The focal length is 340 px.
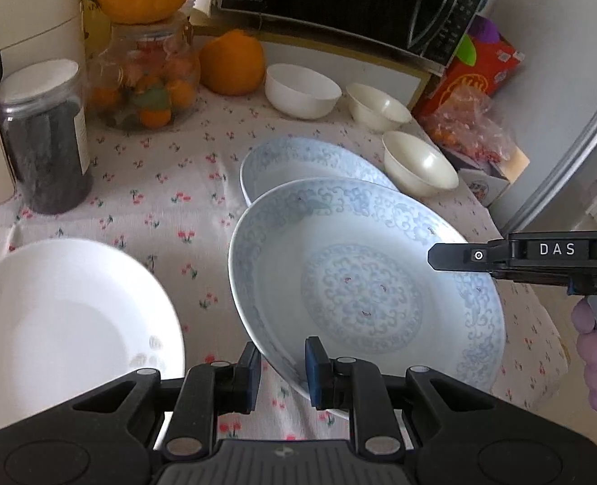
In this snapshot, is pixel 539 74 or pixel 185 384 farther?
pixel 539 74

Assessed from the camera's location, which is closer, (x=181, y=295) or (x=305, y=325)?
(x=305, y=325)

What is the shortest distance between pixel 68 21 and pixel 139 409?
32.5 centimetres

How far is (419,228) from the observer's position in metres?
0.23

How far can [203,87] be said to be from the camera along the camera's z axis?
1.423ft

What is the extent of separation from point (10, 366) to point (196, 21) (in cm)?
51.6

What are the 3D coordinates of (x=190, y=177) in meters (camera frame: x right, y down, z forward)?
(-0.103, -0.064, 0.309)

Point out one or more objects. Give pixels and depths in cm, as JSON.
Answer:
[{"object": "dark-filled jar", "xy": [46, 139], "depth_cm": 18.9}, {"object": "microwave", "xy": [349, 7], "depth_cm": 42.9}, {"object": "white plate", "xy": [55, 338], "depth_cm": 17.6}]

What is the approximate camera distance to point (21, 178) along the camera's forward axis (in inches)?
7.97

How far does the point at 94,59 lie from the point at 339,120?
1.160ft

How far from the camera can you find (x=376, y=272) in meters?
0.21

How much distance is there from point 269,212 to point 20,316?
0.19 meters

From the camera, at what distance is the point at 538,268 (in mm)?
142

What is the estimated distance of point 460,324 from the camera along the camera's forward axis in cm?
18.6

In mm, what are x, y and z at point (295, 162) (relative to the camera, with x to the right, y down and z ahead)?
(-3, -88, 363)

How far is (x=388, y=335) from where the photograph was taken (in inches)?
7.14

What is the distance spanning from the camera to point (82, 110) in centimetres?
21.4

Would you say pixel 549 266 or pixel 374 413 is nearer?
pixel 374 413
